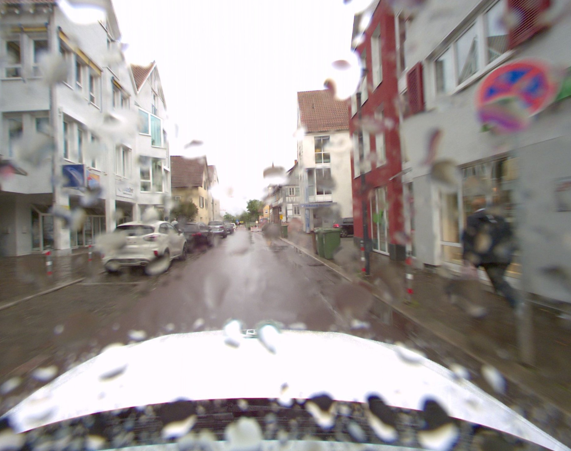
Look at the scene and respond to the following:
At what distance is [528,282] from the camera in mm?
5084

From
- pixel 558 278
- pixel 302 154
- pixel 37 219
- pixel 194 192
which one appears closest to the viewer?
pixel 558 278

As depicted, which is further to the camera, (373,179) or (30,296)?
(373,179)

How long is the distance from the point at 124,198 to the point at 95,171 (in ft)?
10.8

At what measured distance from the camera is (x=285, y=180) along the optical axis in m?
42.6

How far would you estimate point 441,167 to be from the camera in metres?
7.15

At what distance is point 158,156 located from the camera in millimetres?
21881

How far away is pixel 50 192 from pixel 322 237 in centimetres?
1197

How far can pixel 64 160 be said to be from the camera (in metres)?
12.5

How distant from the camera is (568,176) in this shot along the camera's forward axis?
4316 mm

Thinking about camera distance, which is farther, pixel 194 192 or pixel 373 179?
pixel 194 192

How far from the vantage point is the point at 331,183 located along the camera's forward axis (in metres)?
28.0

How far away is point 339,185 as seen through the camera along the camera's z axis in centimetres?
2772

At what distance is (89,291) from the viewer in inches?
294

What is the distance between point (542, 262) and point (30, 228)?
18.6 metres

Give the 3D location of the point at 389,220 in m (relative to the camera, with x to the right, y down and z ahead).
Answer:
(3.28, -0.17, 10.20)

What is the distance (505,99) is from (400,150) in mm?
6825

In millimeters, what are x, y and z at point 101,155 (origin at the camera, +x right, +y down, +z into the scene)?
(-10658, -3960, 15915)

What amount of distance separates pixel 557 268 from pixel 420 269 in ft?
11.9

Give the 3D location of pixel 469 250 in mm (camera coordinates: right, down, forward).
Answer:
(2693, 359, 4851)

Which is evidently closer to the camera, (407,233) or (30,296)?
(30,296)

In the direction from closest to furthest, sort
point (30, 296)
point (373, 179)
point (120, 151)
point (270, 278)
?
point (30, 296), point (270, 278), point (373, 179), point (120, 151)

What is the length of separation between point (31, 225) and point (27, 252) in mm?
1307
